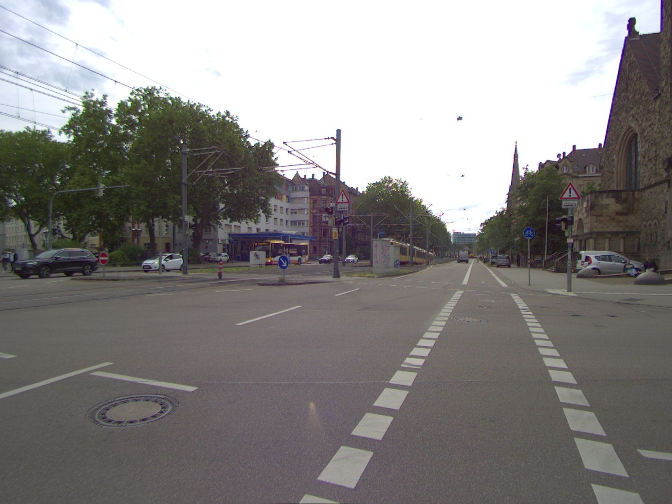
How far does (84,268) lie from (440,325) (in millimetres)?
24558

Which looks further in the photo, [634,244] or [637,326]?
[634,244]

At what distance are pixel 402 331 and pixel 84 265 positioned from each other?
24.5m

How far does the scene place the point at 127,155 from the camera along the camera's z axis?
5568cm

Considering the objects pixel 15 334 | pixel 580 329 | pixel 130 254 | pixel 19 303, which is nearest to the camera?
pixel 15 334

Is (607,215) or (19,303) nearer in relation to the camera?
(19,303)

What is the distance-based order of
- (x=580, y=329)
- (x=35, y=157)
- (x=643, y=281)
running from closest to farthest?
(x=580, y=329), (x=643, y=281), (x=35, y=157)

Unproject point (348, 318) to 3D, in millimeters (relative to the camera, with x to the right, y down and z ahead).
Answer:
(256, 1354, 8796)

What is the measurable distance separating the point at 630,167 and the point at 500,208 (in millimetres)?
22349

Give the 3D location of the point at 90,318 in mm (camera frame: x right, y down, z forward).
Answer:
(-4913, 1288, 8029)

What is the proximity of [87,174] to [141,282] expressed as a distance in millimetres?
42499

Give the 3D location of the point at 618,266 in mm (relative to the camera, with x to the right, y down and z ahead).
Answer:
(18309, 906, 27812)

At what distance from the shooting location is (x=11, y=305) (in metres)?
9.48

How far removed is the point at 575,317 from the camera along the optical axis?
997cm

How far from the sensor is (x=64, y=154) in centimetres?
5852

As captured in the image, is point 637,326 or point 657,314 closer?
point 637,326

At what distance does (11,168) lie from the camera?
53.8 metres

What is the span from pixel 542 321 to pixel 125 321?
8.54 meters

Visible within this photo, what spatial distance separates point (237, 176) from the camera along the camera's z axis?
5417 centimetres

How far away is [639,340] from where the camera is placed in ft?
24.0

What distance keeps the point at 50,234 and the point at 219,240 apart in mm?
46143

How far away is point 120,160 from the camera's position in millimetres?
52720

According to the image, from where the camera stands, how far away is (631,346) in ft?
22.1
